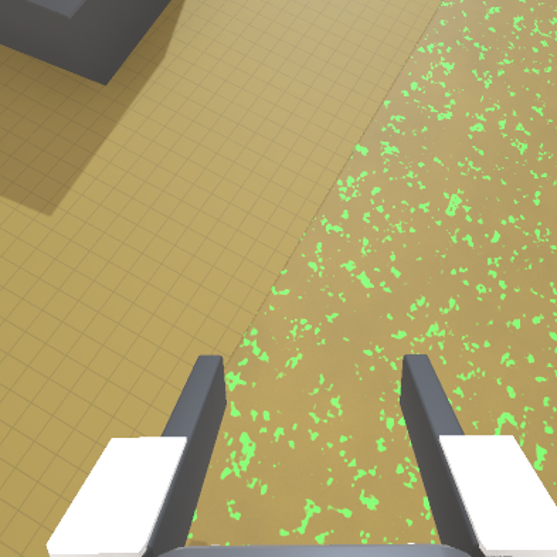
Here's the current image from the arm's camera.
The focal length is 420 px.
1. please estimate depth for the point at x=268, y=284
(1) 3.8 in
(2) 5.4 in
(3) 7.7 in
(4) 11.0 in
(3)
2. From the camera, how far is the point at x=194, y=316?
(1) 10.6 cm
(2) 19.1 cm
(2)
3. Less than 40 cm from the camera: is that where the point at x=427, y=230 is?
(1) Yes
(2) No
(1)
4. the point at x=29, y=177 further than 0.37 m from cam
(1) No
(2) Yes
(1)
